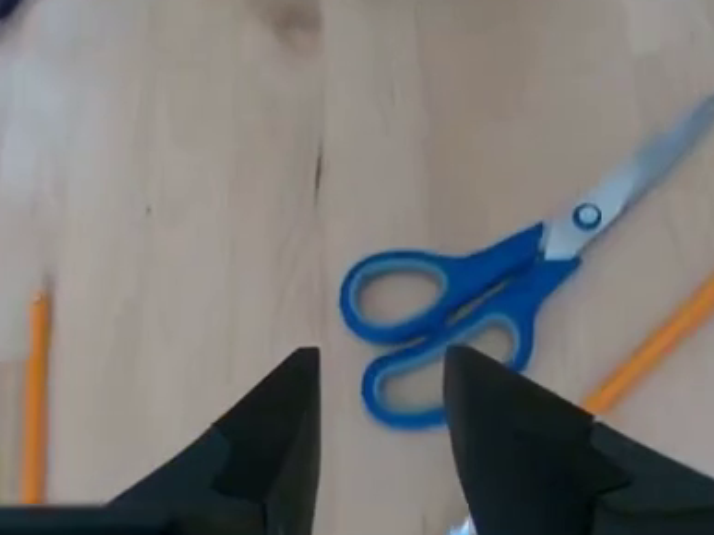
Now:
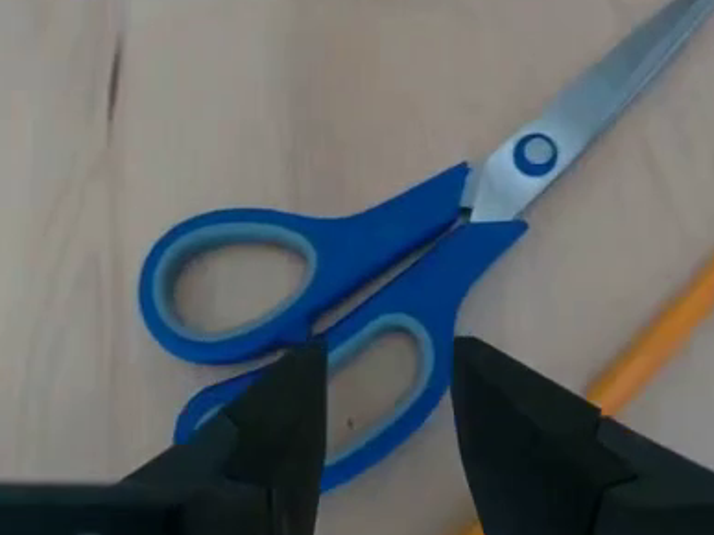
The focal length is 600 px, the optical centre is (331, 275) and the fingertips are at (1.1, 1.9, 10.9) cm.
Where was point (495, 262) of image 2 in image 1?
[560, 284]
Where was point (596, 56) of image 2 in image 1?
[628, 153]
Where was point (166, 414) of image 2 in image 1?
[355, 372]
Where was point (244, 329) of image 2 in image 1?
[402, 322]
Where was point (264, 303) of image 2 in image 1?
[416, 306]
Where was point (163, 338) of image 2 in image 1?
[354, 327]
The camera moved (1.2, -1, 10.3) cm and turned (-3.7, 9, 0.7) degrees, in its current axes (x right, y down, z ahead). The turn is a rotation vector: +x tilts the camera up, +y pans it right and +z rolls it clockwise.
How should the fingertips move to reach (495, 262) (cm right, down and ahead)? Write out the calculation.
In image 1: (560, 284)
Lens distortion: small
With the camera's turn undone = (560, 284) rotated by (3.7, -9, -0.7) degrees = (457, 244)
Disparity in x = 457 - 495 = -38 px
Pixels from centre = 457 - 331 = 126 px
Depth = (focal length * move right - pixels from centre * move ahead) / disparity = (600 * 1.2 - 126 * 10.3) / (-38) = (720 - 1297.8) / (-38) = -577.8 / (-38) = 15.2 cm
Right of the camera = (x - centre x) * depth / focal length = (495 - 331) * 15.2 / 600 = 4.2 cm
Down from the camera = (y - centre y) * depth / focal length = (262 - 275) * 15.2 / 600 = -0.3 cm
Offset = (right, down, depth) - fingertips = (4.2, -0.3, 15.2) - (1.1, 1.9, 10.9) = (3.1, -2.2, 4.3) cm
Would closing now pinch that exact spot? no
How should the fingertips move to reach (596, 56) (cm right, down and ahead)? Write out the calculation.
In image 1: (628, 153)
Lens distortion: small
With the camera's turn undone = (628, 153) rotated by (3.7, -9, -0.7) degrees = (520, 118)
Disparity in x = 520 - 596 = -76 px
Pixels from centre = 520 - 331 = 189 px
Depth = (focal length * move right - pixels from centre * move ahead) / disparity = (600 * 1.2 - 189 * 10.3) / (-76) = (720 - 1946.7) / (-76) = -1226.7 / (-76) = 16.1 cm
Right of the camera = (x - centre x) * depth / focal length = (596 - 331) * 16.1 / 600 = 7.1 cm
Down from the camera = (y - centre y) * depth / focal length = (56 - 275) * 16.1 / 600 = -5.9 cm
Offset = (right, down, depth) - fingertips = (7.1, -5.9, 16.1) - (1.1, 1.9, 10.9) = (6.0, -7.8, 5.2) cm
Would closing now pinch that exact spot? no
